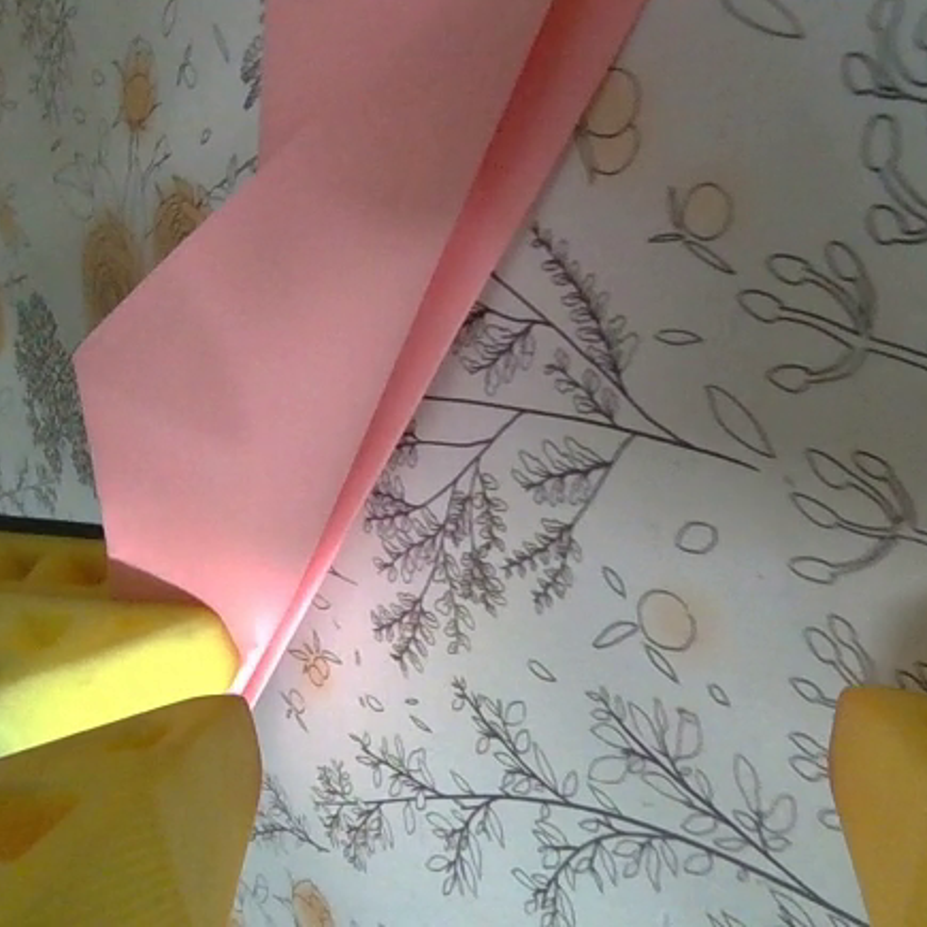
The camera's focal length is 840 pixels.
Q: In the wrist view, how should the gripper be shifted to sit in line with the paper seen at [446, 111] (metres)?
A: Left by 0.013 m and up by 0.061 m
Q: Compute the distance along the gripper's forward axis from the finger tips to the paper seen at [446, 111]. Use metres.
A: 0.056 m
